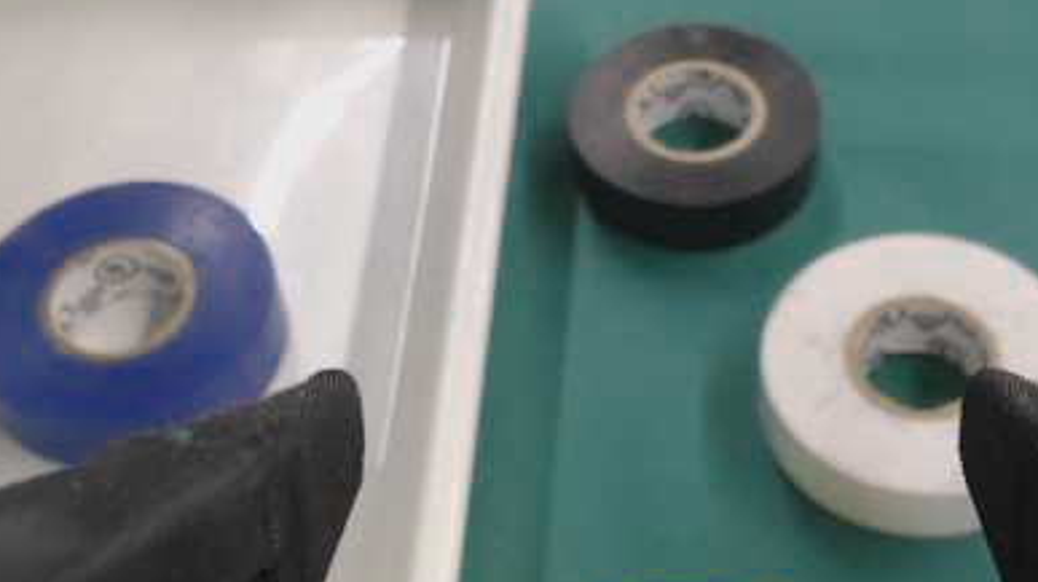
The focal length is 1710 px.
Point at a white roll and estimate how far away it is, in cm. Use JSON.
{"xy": [875, 459], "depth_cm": 38.5}
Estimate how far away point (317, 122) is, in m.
0.477
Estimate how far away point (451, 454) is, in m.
0.360
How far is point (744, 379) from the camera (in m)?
0.421
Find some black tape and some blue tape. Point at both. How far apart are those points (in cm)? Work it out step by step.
Black tape: pixel (722, 194), depth ≈ 43.6 cm
Blue tape: pixel (65, 395), depth ≈ 39.4 cm
Difference in the image plane ≈ 16.2 cm
Depth difference = 43.6 - 39.4 = 4.2 cm
Straight-line distance = √(difference in the image plane² + depth difference²) = √(16.2² + 4.2²) = 16.7 cm
